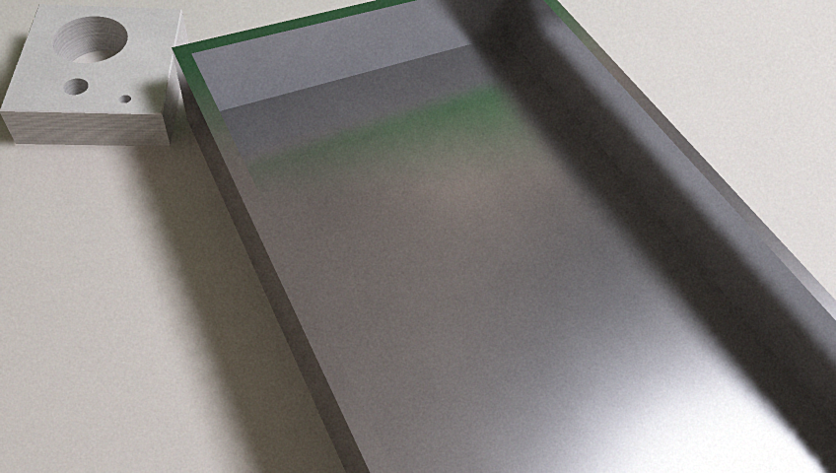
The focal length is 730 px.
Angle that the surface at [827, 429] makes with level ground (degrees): 0
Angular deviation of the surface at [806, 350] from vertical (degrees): 0
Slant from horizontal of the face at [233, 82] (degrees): 90
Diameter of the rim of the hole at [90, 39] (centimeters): 3.2
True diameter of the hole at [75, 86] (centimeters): 1.0
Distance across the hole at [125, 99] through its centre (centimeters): 0.5
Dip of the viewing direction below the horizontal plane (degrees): 54
